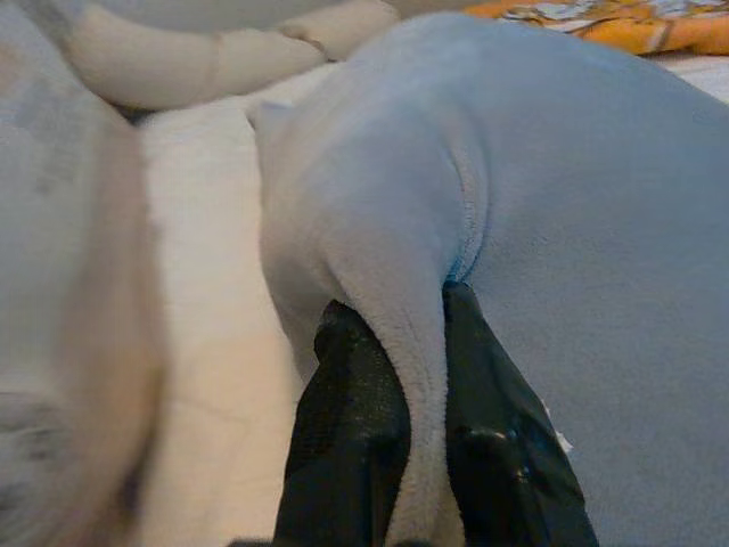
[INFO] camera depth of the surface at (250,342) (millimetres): 378
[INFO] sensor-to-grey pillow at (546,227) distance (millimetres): 114
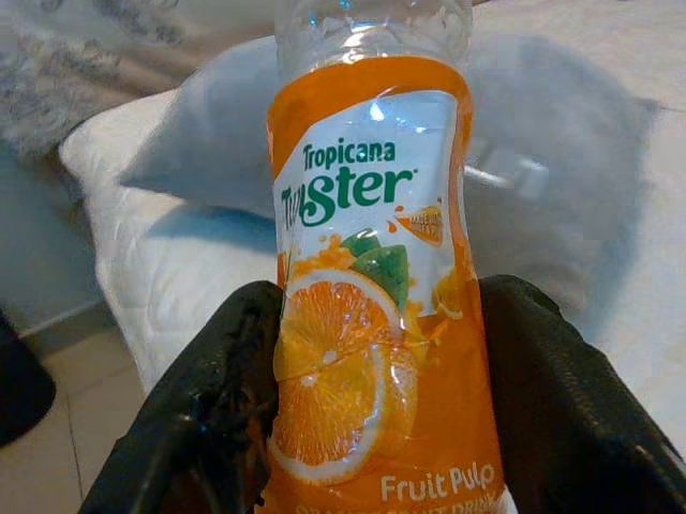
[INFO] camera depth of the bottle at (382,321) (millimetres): 74
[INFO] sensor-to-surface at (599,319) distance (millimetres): 278
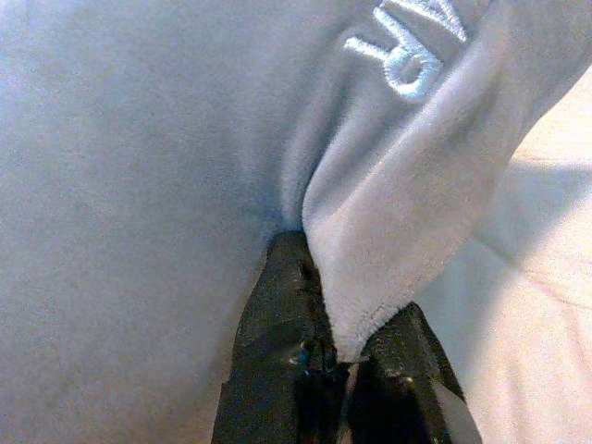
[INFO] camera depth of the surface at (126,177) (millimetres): 88
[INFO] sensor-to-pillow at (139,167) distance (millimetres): 88
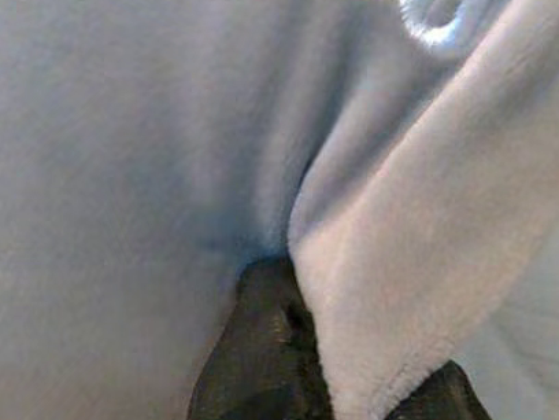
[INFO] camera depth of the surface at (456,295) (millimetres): 67
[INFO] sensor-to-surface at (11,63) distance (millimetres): 82
